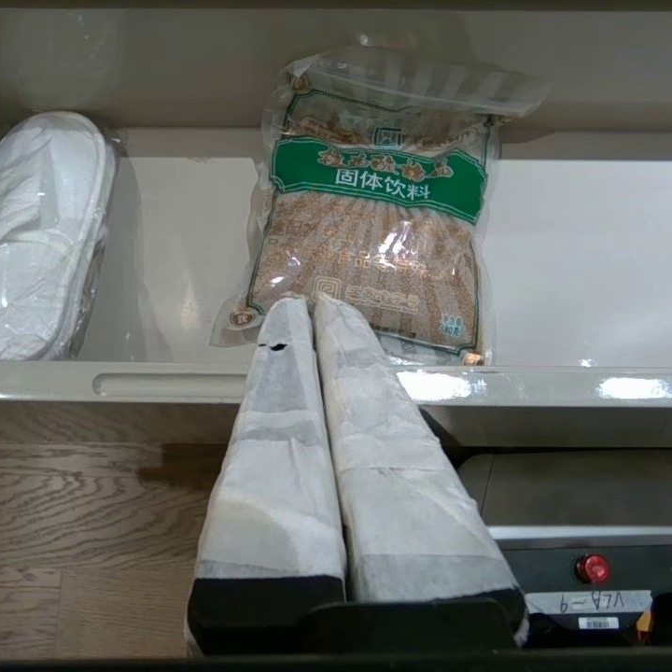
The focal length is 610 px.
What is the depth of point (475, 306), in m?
0.516
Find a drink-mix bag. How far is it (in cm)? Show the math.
Pixel: (377, 216)
Edge pixels: (267, 175), (476, 223)
Span in pixels = √((476 − 267)² + (223 − 175)²) = 214 px
Actual span ≈ 18.8 cm
Distance from the camera = focal length × actual span ÷ span in pixels = 610 × 18.8 ÷ 214 = 53.6 cm
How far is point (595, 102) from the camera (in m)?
0.542
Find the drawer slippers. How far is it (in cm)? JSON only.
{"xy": [31, 232], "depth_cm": 48.2}
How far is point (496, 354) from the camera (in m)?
0.543
